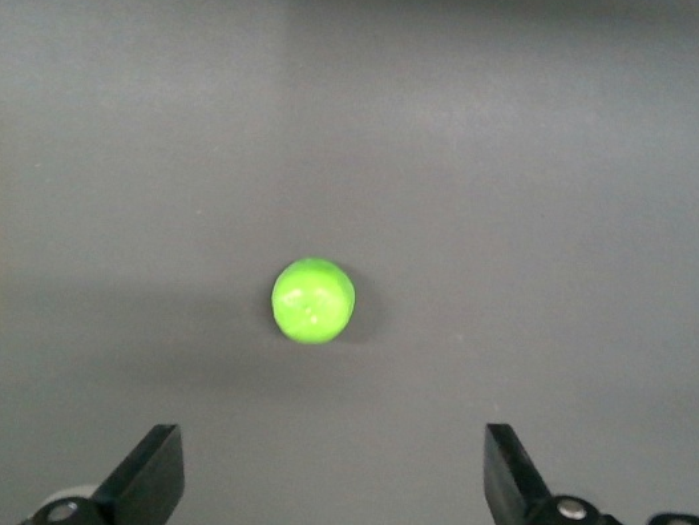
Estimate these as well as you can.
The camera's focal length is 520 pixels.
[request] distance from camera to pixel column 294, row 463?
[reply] 0.556 metres
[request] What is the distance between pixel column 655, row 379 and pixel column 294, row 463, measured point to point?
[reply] 0.391 metres
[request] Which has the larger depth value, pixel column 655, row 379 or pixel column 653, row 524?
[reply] pixel column 655, row 379
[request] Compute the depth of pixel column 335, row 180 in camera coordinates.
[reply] 0.503 metres
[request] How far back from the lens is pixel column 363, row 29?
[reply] 0.479 metres
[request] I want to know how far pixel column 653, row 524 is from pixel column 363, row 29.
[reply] 0.468 metres
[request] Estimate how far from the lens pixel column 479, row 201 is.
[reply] 0.502 metres
